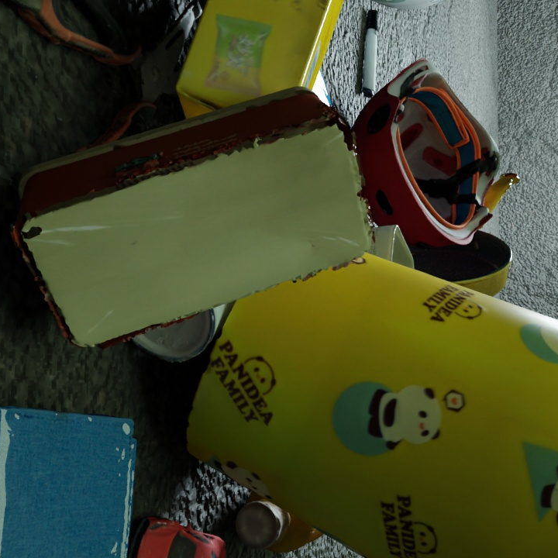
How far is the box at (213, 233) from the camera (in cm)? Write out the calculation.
Endpoints: (27, 263), (358, 164)
True span ≈ 17.9 cm
Apparent span = √((358 − 27)² + (263 − 164)²) = 345 px
Focal length ≈ 710 px
Distance from the camera = focal length × true span / apparent span = 710 × 17.9 / 345 = 36.8 cm
